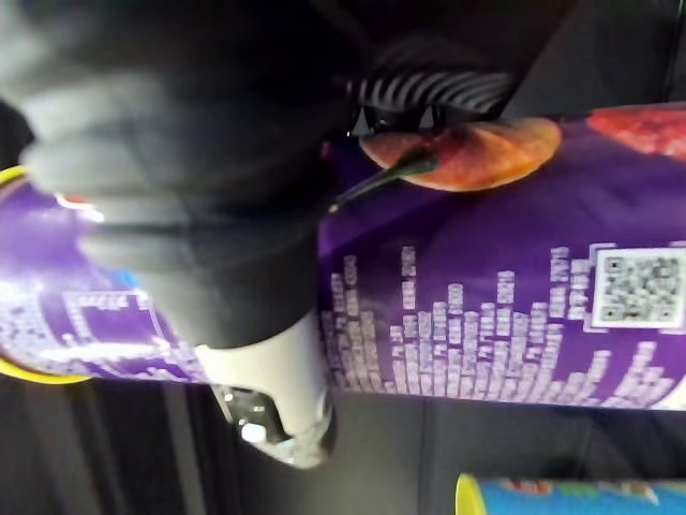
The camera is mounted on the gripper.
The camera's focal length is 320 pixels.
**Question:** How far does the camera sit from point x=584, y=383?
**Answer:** That's 73 mm.

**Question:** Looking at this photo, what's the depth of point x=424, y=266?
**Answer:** The depth is 74 mm.

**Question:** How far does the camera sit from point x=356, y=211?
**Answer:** It's about 76 mm away.

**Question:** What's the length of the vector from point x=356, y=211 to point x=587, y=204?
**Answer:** Roughly 49 mm.

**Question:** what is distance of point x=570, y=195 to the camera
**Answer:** 70 mm or so.

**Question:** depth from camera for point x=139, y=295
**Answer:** The camera is 85 mm from point x=139, y=295.

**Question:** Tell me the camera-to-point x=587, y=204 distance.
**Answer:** Roughly 69 mm.

